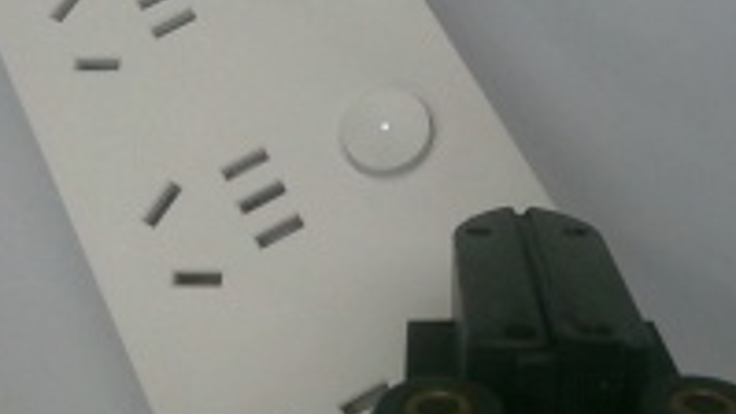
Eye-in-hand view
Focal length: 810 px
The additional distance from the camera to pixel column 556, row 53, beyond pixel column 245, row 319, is 4.2 centimetres.
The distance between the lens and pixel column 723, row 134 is 15.2 centimetres.
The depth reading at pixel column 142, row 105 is 13.3 centimetres.
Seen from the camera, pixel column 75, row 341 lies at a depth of 15.4 centimetres.
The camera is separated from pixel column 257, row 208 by 12.5 centimetres.
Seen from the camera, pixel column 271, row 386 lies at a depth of 11.6 centimetres.
